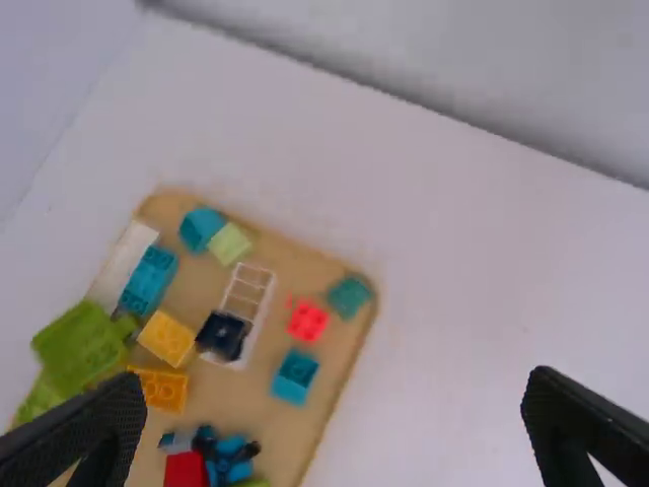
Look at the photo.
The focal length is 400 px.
Prompt: How far away is the teal block seen at (295, 376) from the hand's fingertips?
[A] 0.268 m
[B] 0.431 m
[C] 0.167 m
Response: [A]

